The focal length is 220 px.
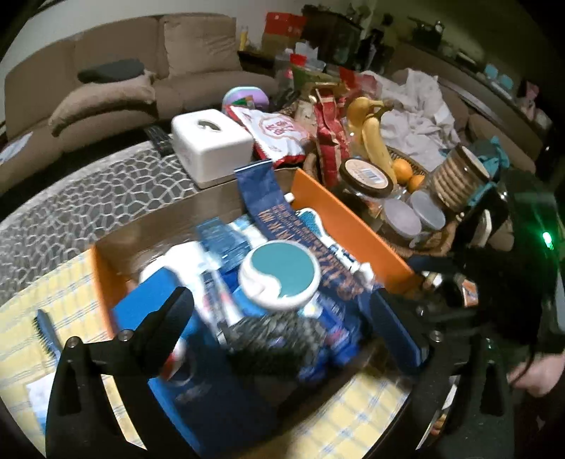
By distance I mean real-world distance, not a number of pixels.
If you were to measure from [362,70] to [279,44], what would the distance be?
130.0 centimetres

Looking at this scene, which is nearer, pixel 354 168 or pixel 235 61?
pixel 354 168

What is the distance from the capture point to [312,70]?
0.43 m

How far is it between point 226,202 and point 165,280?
0.487ft

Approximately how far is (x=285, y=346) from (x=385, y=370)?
0.18m

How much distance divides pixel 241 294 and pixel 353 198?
0.789 feet

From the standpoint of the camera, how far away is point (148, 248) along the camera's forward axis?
9.18 inches

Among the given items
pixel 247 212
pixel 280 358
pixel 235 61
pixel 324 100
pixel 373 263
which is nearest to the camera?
pixel 280 358

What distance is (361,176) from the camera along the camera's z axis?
1.065 ft

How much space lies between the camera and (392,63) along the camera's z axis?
1.23m

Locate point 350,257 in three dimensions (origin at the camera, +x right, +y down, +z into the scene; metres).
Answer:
(0.088, 0.039, 0.268)

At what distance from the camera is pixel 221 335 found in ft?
0.54

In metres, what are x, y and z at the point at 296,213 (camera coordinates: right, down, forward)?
(0.021, -0.020, 0.306)

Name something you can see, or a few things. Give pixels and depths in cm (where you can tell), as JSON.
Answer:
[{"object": "orange-walled cardboard box", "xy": [353, 226], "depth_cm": 27.6}, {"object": "teal lid", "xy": [280, 275], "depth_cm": 20.3}, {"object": "long blue noodle packet", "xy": [261, 190], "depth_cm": 29.2}, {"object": "blue comb", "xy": [44, 335]}]

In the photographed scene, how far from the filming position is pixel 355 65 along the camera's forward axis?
2088 mm

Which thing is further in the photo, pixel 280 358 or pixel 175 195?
pixel 175 195

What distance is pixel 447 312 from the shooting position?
0.350 ft

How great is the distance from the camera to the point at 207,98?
0.91 meters
